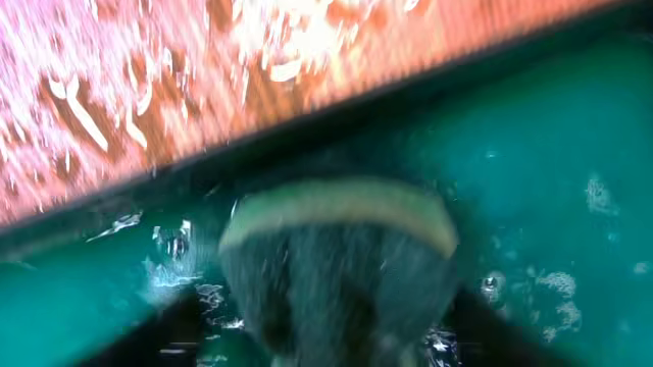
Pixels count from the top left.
Please tell me the depth of the spot at pixel (489,214) as seen from the camera. [cm] Number only.
9.3
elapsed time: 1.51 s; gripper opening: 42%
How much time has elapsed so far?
The elapsed time is 1.51 seconds.
Distance from the spot at pixel (522,67) to the sponge near (337,267) in cm? Number only.
7.0
Estimate the camera's range to the sponge near (337,267). [cm] Number only.
7.3
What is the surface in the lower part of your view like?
It is a smooth, teal-green surface that looks wet, with droplets and foamy patches on it.
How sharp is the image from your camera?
It is quite blurry, especially around the object in the middle.
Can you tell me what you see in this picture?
I see a blurry sponge-like object with a pale green edge and a dark face against a wet teal surface, with a shiny, speckled orange-pink area across the top left.
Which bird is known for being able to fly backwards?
The hummingbird.
